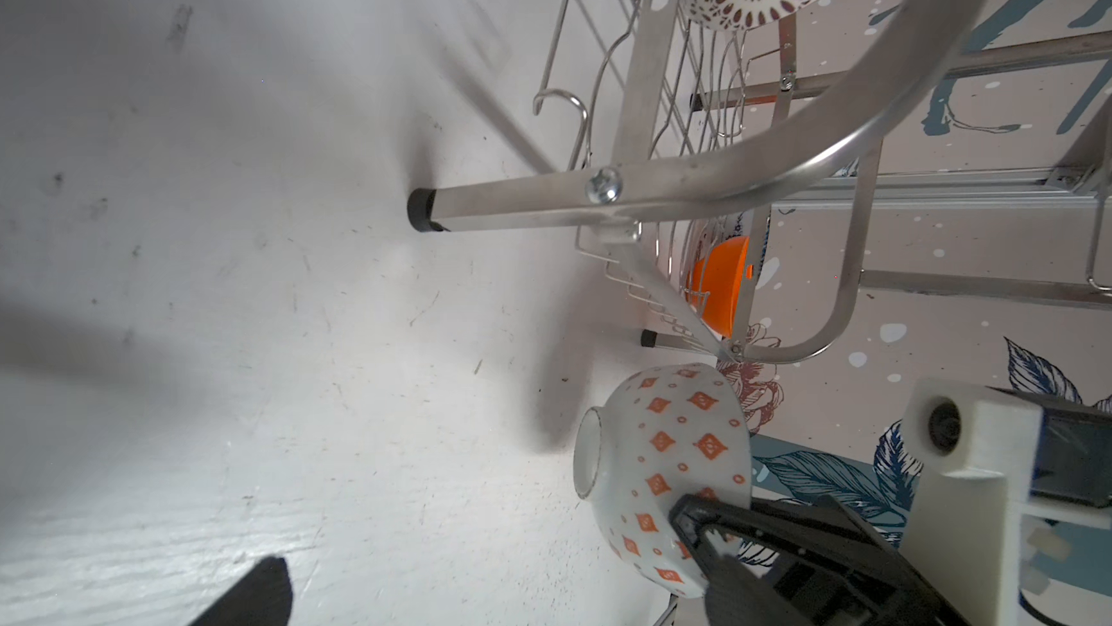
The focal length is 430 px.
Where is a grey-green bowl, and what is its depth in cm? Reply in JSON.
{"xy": [663, 467], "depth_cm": 20.6}
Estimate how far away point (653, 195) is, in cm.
11.5
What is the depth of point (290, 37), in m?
0.124
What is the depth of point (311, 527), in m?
0.154
